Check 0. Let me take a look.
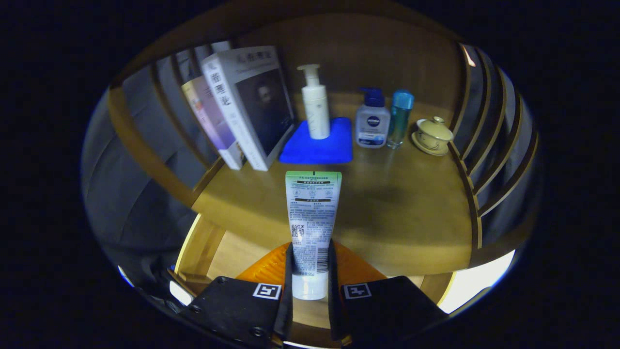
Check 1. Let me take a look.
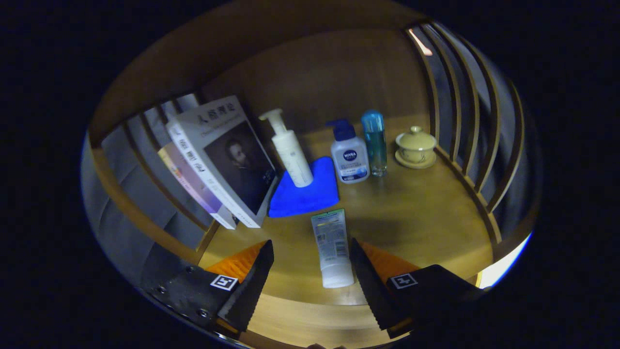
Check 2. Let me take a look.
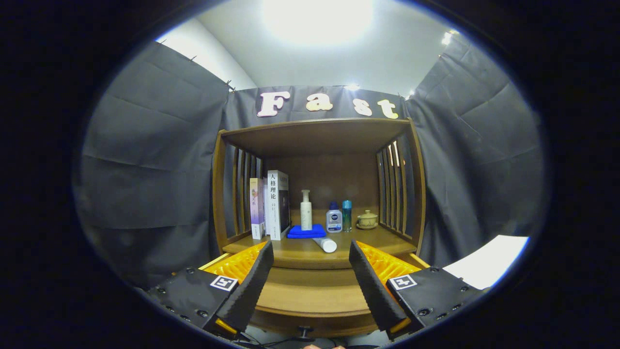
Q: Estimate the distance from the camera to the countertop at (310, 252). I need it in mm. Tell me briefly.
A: The camera is 389 mm from the countertop at (310, 252).
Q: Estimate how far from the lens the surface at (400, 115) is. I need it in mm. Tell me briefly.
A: 1250 mm or so.
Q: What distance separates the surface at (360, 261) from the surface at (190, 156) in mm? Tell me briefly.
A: Around 1077 mm, point to point.
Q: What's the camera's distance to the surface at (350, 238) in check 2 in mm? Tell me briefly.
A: About 484 mm.
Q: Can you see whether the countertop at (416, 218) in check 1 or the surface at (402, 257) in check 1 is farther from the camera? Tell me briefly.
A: Probably the countertop at (416, 218) in check 1.
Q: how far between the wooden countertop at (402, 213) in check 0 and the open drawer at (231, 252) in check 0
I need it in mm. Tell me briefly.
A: 365 mm
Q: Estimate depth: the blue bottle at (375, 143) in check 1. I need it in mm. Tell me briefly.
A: 243 mm or so.
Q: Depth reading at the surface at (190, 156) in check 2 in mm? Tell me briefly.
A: Approximately 767 mm.
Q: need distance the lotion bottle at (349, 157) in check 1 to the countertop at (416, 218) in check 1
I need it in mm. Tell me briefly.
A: Approximately 159 mm.
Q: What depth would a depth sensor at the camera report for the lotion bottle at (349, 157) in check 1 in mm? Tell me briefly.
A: Estimated at 263 mm.
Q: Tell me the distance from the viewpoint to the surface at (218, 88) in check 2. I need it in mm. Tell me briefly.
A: It's roughly 1024 mm from the lens.
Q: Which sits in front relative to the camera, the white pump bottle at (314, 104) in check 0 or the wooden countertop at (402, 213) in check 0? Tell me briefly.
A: The wooden countertop is closest.
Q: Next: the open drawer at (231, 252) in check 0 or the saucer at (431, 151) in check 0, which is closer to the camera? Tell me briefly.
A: Looks like the saucer.
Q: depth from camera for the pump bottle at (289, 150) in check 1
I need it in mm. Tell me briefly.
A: Close to 277 mm.
